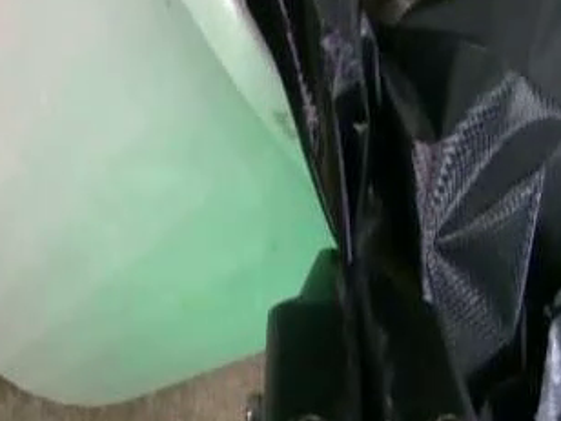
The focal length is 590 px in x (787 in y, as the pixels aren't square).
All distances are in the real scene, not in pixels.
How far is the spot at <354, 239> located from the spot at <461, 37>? 0.042 m
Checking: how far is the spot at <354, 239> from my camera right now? 0.127 m
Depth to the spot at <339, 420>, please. 0.098 m
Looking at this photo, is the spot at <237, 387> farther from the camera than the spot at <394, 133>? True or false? true
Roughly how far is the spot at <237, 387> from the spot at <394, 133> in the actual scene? 0.325 m
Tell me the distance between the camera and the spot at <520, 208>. 0.135 m
